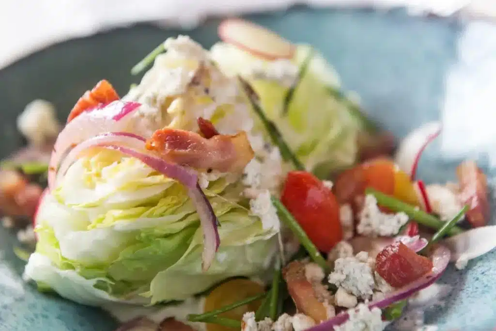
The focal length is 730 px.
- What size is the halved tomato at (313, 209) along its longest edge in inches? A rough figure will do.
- 1 inch
